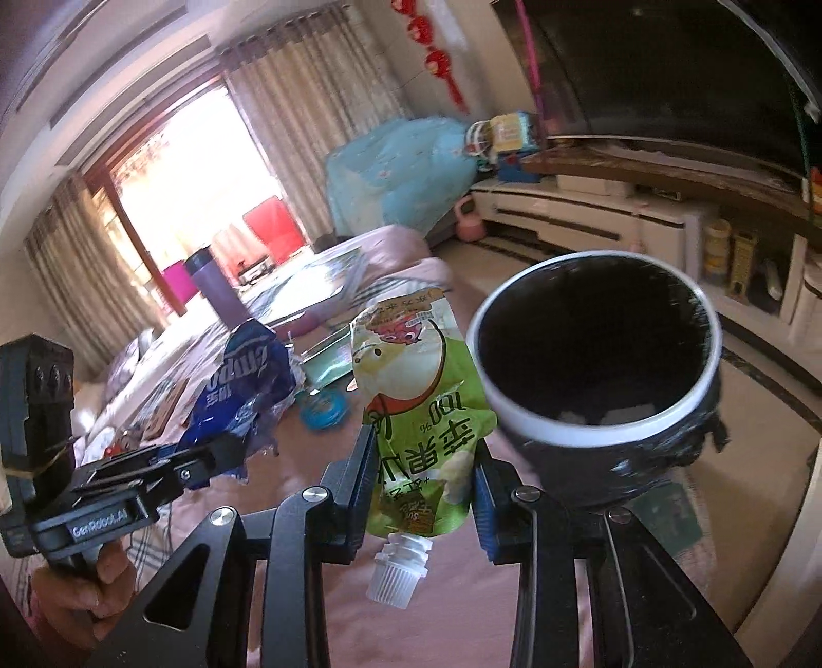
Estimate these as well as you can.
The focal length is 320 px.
Q1. gripper aperture needed for the green juice pouch at pixel (426, 411)? In centimeters, please.
A1. 4.5cm

Q2. Work out which of the round bin at pixel (596, 360) and the blue wrapper at pixel (246, 386) is closer to the camera.
A2. the blue wrapper

Q3. Where along the depth axis is the green juice pouch at pixel (426, 411), counting from the camera? In centimeters, please.
A3. 10.6cm

